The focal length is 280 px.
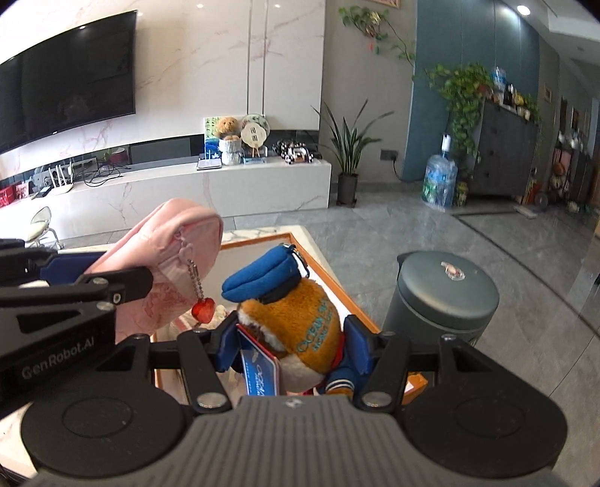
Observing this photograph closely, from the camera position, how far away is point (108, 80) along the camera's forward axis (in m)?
1.140

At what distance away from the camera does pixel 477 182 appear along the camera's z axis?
6.574 feet

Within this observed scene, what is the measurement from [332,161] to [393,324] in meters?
1.577

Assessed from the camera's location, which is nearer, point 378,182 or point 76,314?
point 76,314

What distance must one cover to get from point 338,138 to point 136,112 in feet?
4.311

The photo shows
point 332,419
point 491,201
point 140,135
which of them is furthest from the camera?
point 491,201

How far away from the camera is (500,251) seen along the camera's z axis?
4.760ft

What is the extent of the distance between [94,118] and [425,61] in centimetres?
239.3

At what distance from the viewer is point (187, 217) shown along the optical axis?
0.167 m

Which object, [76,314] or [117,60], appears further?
[117,60]

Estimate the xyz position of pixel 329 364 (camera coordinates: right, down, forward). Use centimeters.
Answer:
(1.4, 4.7, 11.1)

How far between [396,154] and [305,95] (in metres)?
0.898

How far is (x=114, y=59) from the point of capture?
1.084 m

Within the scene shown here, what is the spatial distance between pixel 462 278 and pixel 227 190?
1.374 m

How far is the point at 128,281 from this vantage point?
12.9 centimetres

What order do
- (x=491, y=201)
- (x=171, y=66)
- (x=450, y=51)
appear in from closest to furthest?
(x=171, y=66)
(x=450, y=51)
(x=491, y=201)

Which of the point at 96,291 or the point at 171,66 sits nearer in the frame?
the point at 96,291

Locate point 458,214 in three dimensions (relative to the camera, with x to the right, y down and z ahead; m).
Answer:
(1.259, -0.291, 1.903)

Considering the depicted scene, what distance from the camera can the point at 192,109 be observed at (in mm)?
1505

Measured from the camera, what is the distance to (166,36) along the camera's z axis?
119.2cm

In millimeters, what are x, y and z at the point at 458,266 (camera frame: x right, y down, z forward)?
(374, 31, 568)

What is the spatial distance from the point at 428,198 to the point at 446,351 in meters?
2.224

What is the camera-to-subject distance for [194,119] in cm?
154.4
